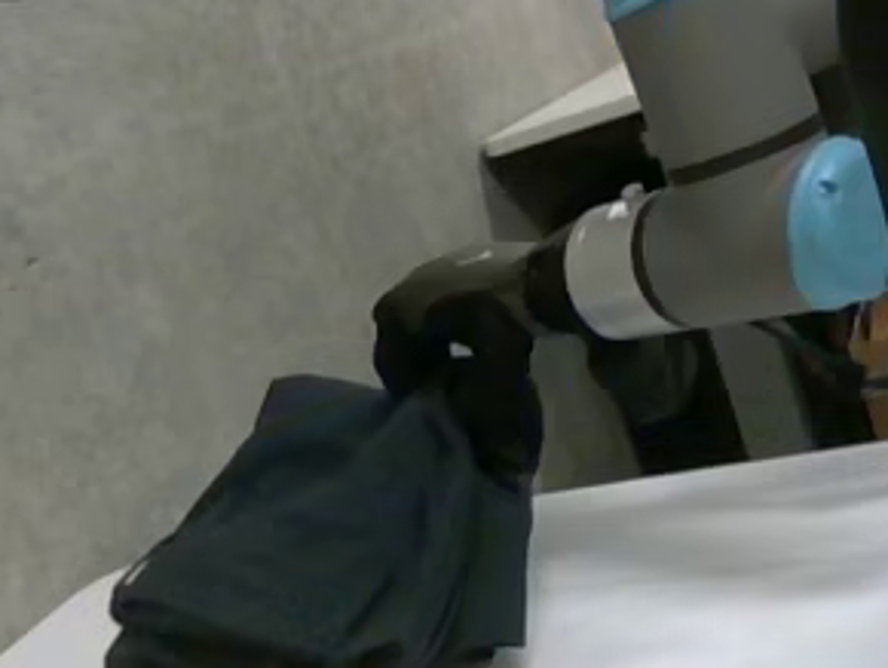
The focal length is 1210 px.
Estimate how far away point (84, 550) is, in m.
0.939
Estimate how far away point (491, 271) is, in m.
0.626
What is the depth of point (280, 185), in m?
1.277
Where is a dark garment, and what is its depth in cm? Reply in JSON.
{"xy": [347, 562], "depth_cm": 59.3}
